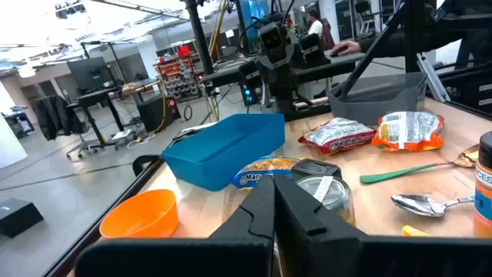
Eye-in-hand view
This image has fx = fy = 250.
Judged from the camera's view, is the sentence 'the packet @ x=410, y=129 is not on the gripper's right' false or true? Return JSON.
Answer:
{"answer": "false"}
If this photo were printed on thin paper and viewed from the front, which side would the orange bowl @ x=142, y=218 be on, left or right? Return JSON.
Answer:
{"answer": "left"}
